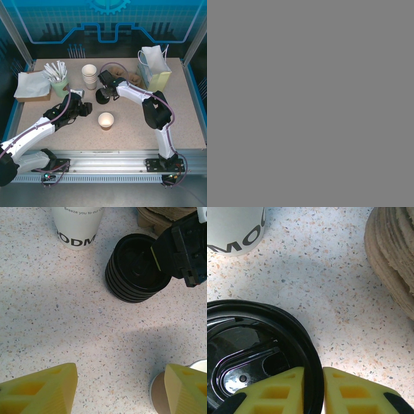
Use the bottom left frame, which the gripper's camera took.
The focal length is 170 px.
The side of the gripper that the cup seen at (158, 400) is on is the right.
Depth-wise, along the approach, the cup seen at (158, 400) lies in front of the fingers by 7cm.
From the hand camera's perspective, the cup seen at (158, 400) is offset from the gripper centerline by 13cm down.
